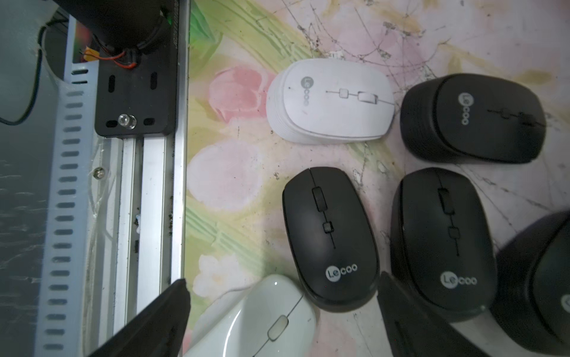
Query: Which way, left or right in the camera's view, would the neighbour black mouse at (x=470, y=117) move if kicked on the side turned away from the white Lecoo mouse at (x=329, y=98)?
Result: left
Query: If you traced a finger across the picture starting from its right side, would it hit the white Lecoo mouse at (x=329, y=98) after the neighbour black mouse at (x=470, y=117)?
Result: yes
